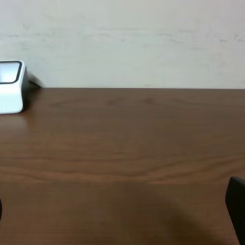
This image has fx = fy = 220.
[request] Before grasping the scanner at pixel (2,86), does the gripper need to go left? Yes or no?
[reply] Yes
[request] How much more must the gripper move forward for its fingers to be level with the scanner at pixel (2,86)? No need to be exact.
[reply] 38 centimeters more.
